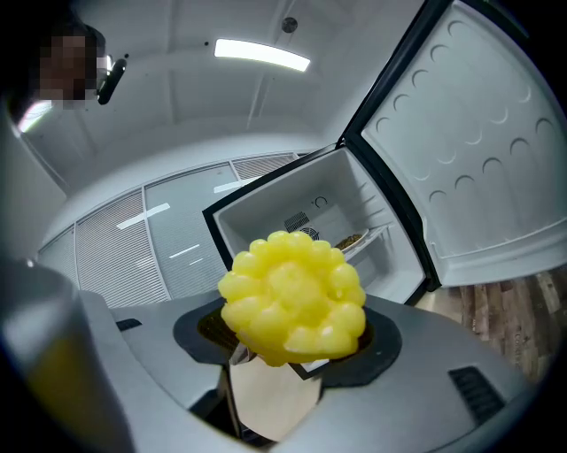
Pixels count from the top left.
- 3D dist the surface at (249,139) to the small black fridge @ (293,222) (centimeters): 202
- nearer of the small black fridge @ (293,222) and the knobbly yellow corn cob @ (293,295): knobbly yellow corn cob
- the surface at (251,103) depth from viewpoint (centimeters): 191
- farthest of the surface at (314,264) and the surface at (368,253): surface at (368,253)
